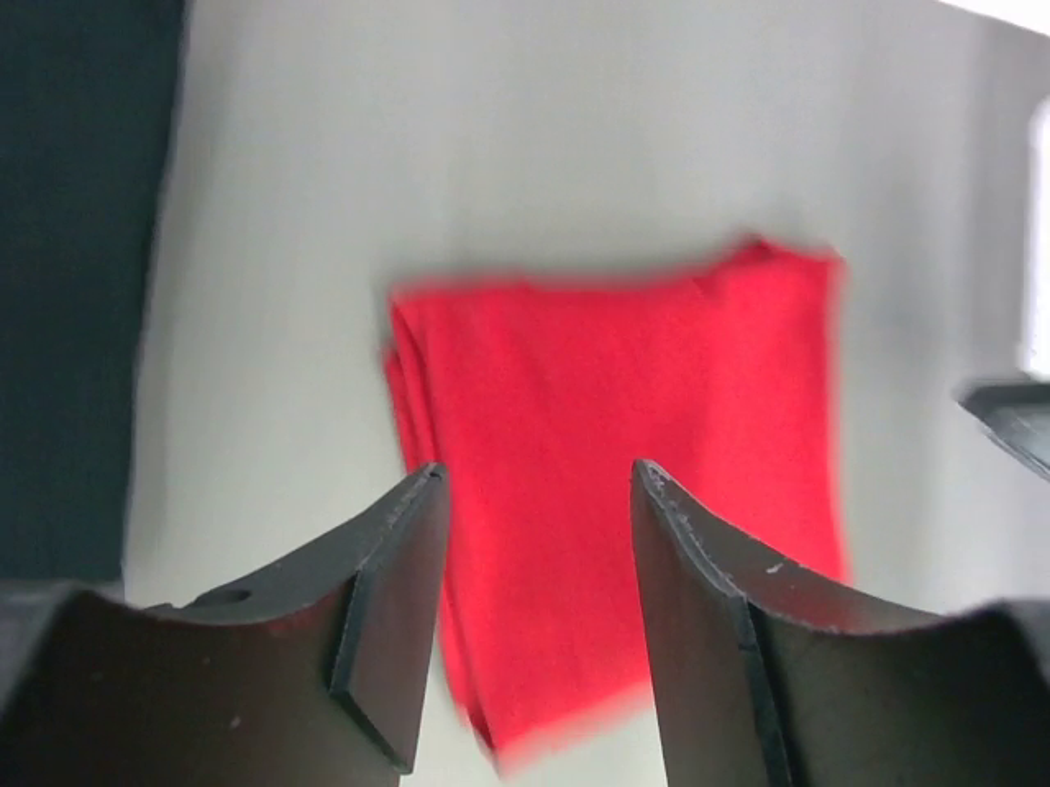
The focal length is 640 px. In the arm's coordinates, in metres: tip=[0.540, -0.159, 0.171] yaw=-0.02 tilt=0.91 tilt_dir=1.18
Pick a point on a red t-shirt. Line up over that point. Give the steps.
Red t-shirt: pixel (658, 369)
Where the gripper would land: (403, 427)
Offset right in the picture: about 0.124 m
Offset up in the picture: about 0.024 m
Picture right, in the arm's axes = (cos(yaw), sin(yaw)) = (cos(-0.02), sin(-0.02)) = (1.000, -0.020)
Picture up, in the arm's axes = (-sin(yaw), cos(yaw)) = (0.020, 1.000)
Move = offset right * picture right + offset up * picture up = 0.124 * (1.000, -0.020) + 0.024 * (0.020, 1.000) = (0.124, 0.022) m
New position = tip + move = (0.540, -0.159) + (0.124, 0.022) = (0.664, -0.137) m
Length of the move = sqrt(0.124^2 + 0.022^2) = 0.126 m
Lined up before moving (within 0.02 m)? 0.126 >= 0.02, so no
